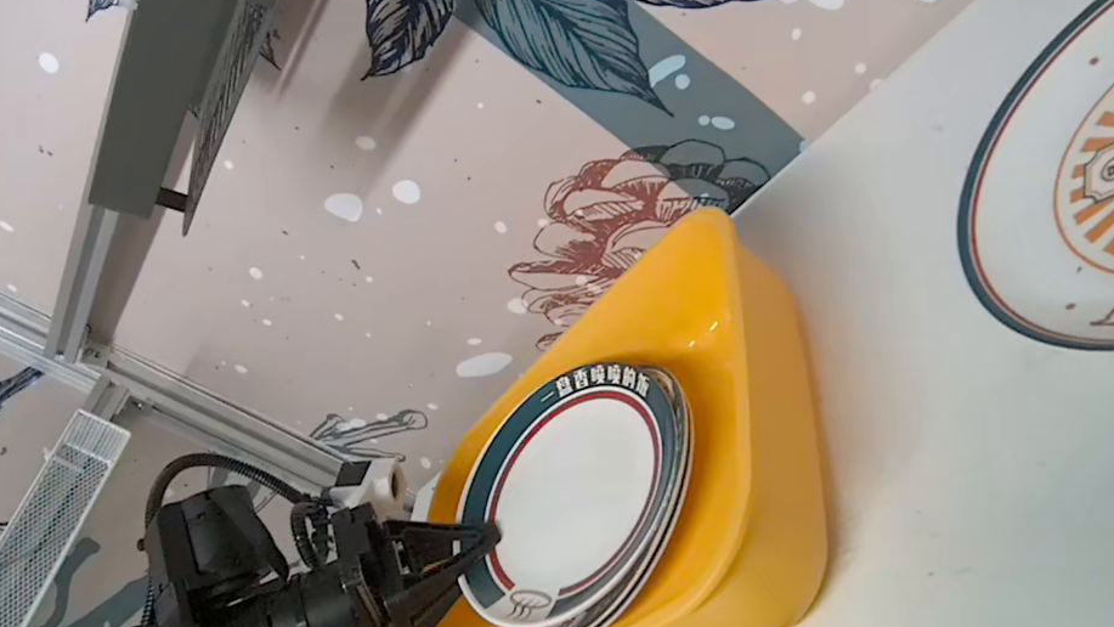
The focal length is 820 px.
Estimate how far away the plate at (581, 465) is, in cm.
52.2
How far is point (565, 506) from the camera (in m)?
0.54
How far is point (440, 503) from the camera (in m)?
0.68
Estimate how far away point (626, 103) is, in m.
0.58
